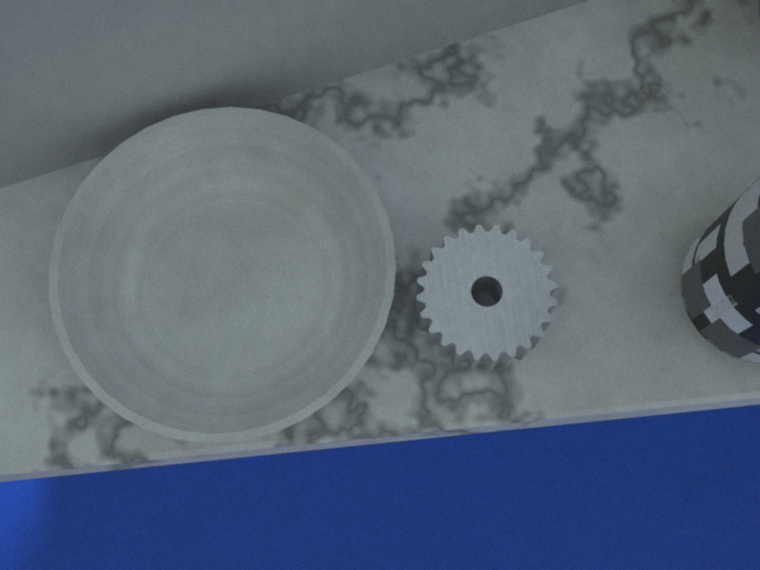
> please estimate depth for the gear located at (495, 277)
The camera is 0.310 meters from the gear located at (495, 277).
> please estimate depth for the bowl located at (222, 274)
The camera is 0.331 meters from the bowl located at (222, 274).
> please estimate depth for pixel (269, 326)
The camera is 0.326 meters from pixel (269, 326).
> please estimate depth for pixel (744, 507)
The camera is 1.150 meters from pixel (744, 507).
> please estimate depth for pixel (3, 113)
The camera is 0.300 meters from pixel (3, 113).
